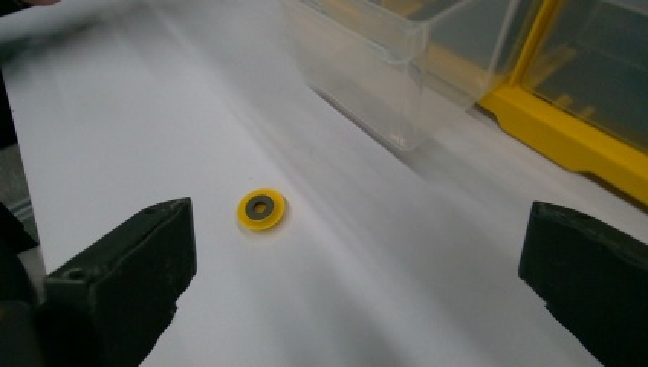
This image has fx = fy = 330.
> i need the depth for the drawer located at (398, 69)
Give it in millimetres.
It's roughly 150 millimetres from the lens.
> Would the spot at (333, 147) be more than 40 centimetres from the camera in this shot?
No
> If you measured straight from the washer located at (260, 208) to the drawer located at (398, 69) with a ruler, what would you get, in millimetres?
Best guess: 114 millimetres.
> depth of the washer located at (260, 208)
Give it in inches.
Maybe 8.1 inches.
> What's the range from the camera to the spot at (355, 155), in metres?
It's 0.226 metres away.
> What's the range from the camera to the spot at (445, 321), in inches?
Looks like 6.3 inches.
